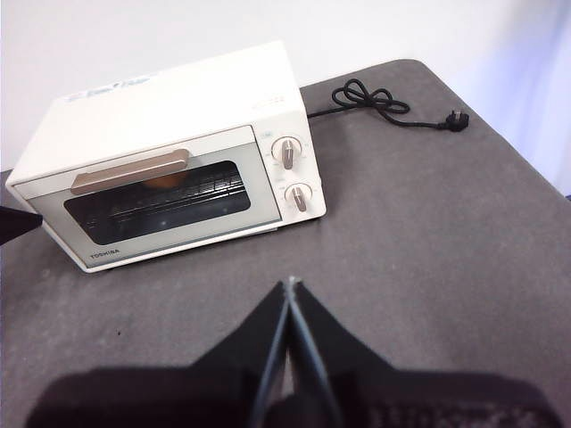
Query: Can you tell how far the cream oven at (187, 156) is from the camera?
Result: approximately 47.0cm
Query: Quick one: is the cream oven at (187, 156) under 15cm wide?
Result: no
